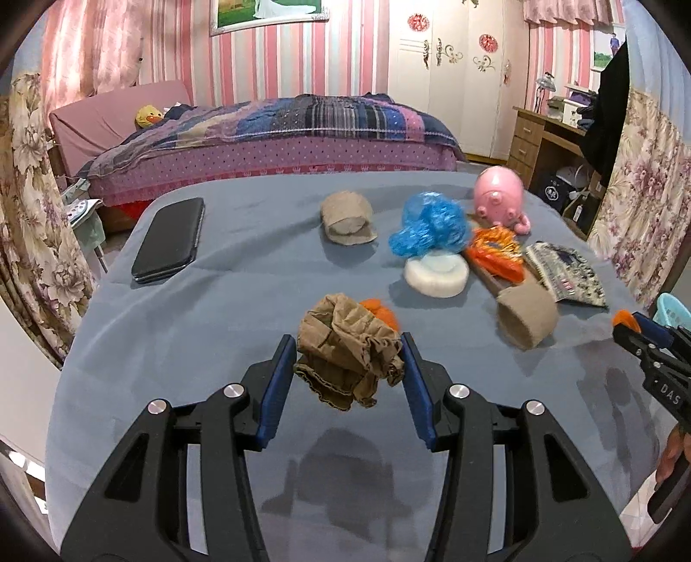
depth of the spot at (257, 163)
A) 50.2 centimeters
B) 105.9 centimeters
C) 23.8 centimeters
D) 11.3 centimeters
B
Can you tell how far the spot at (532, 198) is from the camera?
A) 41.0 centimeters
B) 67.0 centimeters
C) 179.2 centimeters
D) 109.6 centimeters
A
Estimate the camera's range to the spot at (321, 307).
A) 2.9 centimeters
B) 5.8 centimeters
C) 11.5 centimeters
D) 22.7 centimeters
C
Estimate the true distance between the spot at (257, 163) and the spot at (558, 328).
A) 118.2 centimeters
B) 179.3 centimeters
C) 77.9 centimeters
A
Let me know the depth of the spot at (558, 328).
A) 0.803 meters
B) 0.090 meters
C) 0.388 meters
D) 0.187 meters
D
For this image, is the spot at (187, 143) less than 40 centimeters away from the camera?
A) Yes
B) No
B
